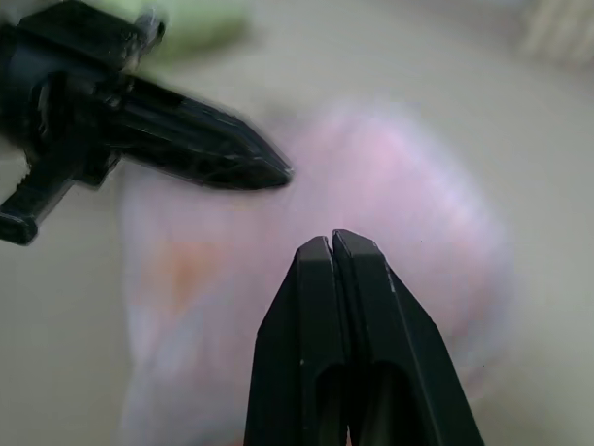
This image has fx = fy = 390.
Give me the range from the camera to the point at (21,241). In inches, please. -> 4.5 in or so.
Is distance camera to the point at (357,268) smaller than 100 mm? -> yes
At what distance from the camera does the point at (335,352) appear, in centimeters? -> 5.9 cm or so.
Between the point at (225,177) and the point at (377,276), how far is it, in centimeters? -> It comes to 10.1 cm.
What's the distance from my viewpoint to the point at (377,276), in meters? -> I'd estimate 0.072 m.
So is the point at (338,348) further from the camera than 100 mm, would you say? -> no
